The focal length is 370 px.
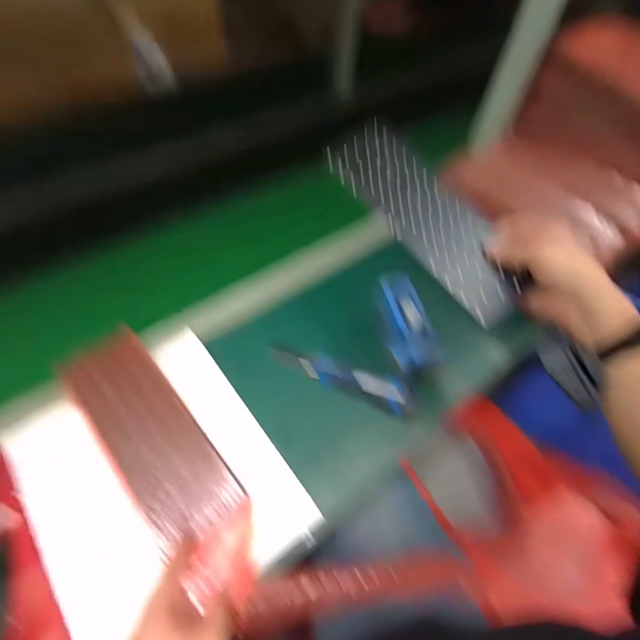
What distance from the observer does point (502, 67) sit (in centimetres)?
64.5

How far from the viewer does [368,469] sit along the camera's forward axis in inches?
18.44

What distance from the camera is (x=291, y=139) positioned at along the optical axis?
90.6 centimetres

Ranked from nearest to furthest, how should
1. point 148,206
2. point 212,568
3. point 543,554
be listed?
point 212,568 → point 148,206 → point 543,554

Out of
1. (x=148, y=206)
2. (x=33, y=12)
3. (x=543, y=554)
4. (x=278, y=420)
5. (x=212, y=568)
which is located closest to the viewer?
(x=212, y=568)

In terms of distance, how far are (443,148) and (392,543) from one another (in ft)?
3.70

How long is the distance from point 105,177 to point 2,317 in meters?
0.34

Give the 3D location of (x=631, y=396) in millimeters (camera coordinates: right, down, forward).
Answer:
(321, 78, 377)

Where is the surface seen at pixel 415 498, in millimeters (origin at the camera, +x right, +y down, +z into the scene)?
(143, 268, 550)

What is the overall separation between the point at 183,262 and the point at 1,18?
1.31 meters

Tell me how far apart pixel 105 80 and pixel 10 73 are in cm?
29.1

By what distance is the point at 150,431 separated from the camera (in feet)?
1.45

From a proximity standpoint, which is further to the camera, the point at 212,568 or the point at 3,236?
the point at 3,236

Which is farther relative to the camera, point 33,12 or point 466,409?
point 33,12

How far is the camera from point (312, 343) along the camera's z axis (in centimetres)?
52.1

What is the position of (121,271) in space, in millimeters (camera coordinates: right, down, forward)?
(-332, -82, 614)

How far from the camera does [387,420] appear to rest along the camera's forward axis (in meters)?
0.49

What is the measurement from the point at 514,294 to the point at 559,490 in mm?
879

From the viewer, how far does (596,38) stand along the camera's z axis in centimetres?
109.1

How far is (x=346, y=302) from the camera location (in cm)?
53.9

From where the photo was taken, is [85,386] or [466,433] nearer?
[85,386]

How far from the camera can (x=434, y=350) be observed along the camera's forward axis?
496 mm

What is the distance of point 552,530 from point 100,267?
122.1 cm
